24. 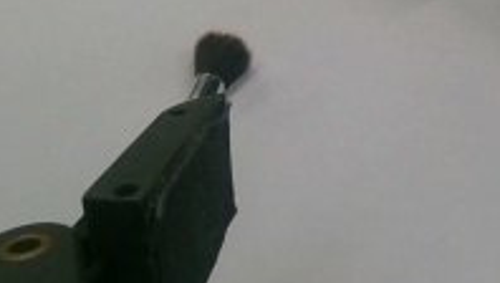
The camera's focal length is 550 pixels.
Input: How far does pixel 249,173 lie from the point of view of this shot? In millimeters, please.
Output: 237 millimetres
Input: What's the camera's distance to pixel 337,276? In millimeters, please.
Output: 203 millimetres
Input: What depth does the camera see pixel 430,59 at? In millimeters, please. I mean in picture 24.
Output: 298 millimetres
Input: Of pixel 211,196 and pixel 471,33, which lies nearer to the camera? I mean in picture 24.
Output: Pixel 211,196
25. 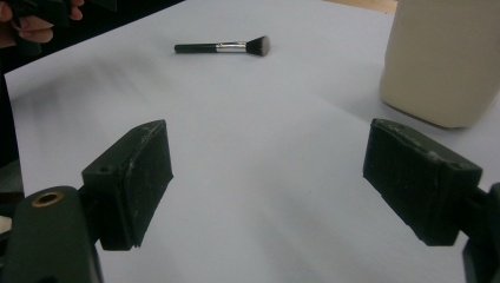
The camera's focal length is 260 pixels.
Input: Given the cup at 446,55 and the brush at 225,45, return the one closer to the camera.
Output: The cup
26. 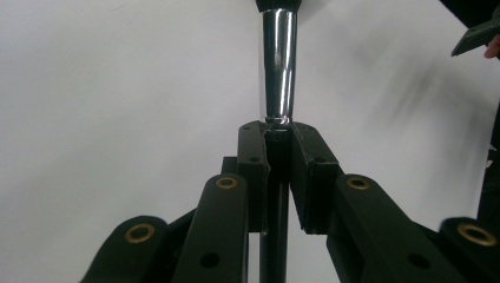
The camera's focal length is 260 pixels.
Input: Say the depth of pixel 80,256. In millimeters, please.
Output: 145 millimetres
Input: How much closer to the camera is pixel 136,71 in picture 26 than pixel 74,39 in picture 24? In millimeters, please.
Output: 102 millimetres
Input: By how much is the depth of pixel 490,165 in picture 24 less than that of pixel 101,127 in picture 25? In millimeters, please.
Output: 58 millimetres
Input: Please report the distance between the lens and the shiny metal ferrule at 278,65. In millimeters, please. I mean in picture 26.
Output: 81 millimetres
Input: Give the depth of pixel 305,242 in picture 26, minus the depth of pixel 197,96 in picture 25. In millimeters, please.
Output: -111 millimetres
